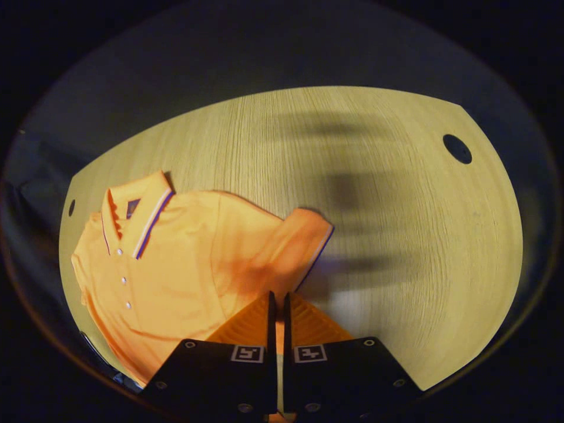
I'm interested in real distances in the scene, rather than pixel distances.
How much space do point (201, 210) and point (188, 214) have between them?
0.018 meters

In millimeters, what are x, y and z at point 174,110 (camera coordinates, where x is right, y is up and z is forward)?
(-185, 203, 246)

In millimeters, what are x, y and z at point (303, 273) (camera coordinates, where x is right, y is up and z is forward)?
(18, -57, 145)

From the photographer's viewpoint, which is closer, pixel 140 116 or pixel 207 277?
pixel 207 277

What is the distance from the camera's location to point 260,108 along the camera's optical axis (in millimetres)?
228

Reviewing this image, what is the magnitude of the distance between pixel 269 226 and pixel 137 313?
0.763 ft

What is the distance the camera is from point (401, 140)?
17.8cm

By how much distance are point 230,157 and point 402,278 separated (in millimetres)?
233

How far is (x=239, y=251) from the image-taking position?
0.170 metres

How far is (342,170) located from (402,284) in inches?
5.48

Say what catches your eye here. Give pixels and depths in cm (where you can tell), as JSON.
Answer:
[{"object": "orange polo shirt", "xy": [163, 277], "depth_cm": 17.3}, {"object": "wooden table", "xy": [403, 235], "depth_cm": 14.9}, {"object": "tabletop", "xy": [456, 148]}]

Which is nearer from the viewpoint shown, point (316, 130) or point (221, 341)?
point (221, 341)

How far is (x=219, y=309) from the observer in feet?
0.508

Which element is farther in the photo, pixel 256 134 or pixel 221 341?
pixel 256 134

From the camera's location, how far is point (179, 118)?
25.9 cm

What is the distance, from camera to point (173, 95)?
0.673 feet

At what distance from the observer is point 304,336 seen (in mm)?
77

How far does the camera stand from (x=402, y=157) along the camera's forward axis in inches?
6.74
